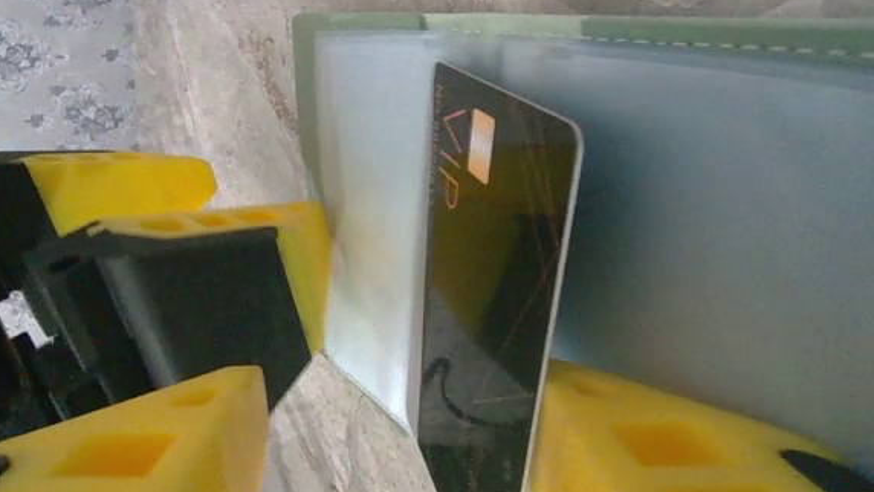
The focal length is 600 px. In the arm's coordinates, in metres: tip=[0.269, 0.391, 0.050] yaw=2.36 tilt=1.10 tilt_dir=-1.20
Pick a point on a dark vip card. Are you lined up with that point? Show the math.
Dark vip card: at (504, 156)
Going straight down, the gripper lands at: (464, 372)
Gap right in the picture ~ 0.009 m
Gap up in the picture ~ 0.037 m
Picture right, in the arm's axes = (cos(yaw), sin(yaw)) = (cos(2.36), sin(2.36)) = (-0.710, 0.704)
Picture up, in the arm's axes = (-sin(yaw), cos(yaw)) = (-0.704, -0.710)
Move = gap right * picture right + gap up * picture up = 0.009 * (-0.710, 0.704) + 0.037 * (-0.704, -0.710) = (-0.032, -0.020) m
Goal = tip + move = (0.269, 0.391) + (-0.032, -0.020) = (0.237, 0.371) m
Distance to move = sqrt((-0.032)**2 + (-0.020)**2) = 0.038 m
Lined up (within 0.02 m)? 0.038 >= 0.02, so no
